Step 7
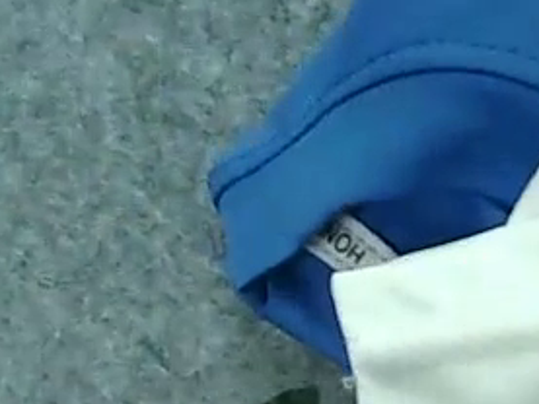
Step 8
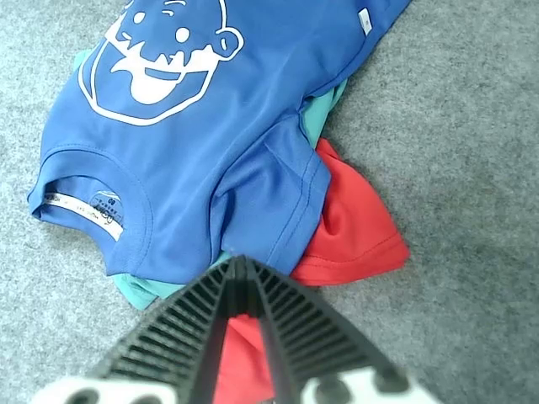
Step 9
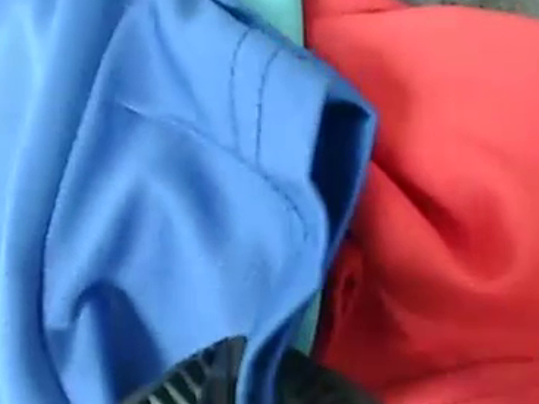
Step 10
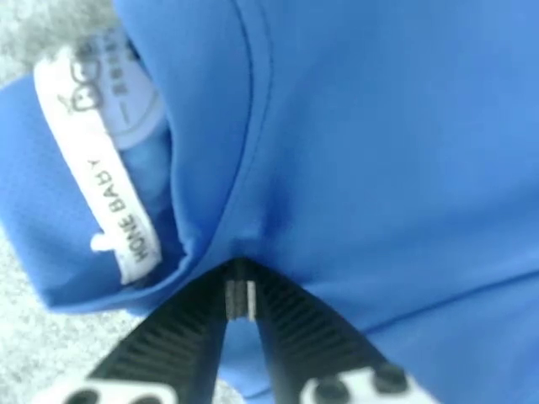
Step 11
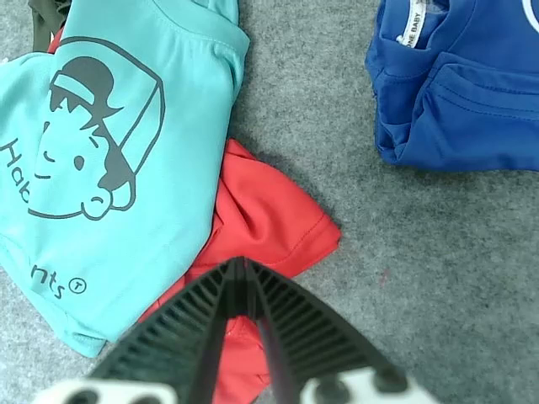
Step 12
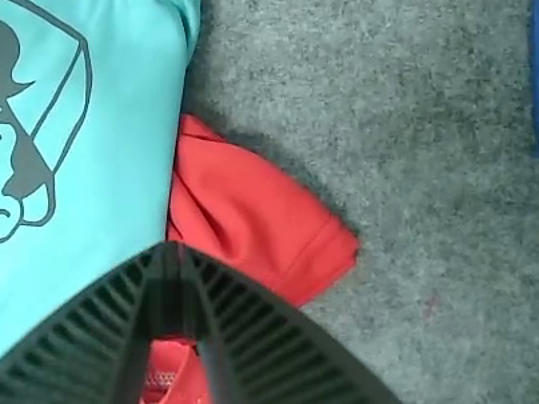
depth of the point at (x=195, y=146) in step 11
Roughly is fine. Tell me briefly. The point at (x=195, y=146) in step 11 sits about 10 inches away.
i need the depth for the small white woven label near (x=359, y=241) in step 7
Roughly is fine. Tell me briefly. 6 inches, roughly.
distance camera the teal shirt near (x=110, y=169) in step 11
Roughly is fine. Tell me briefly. The camera is 10 inches from the teal shirt near (x=110, y=169) in step 11.
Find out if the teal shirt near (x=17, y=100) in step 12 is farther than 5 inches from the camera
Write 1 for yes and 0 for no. 1
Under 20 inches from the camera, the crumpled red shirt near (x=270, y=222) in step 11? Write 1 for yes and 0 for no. 1
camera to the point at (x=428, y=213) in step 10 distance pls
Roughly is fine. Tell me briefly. Approximately 5 inches.
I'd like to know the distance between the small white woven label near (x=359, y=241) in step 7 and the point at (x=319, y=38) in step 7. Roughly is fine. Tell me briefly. Roughly 2 inches.
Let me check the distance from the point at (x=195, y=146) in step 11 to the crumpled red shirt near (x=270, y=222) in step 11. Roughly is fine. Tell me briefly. Straight line: 3 inches.
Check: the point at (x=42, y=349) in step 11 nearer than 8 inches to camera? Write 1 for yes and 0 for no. 0
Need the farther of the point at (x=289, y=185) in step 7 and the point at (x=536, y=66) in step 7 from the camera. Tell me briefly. The point at (x=289, y=185) in step 7 is the farther one.
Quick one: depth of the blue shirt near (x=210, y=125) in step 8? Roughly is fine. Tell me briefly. Somewhere near 10 inches.
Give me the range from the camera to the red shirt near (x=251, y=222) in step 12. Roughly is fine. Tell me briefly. Estimated at 11 inches.
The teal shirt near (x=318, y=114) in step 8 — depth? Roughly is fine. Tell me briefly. It's about 10 inches away.
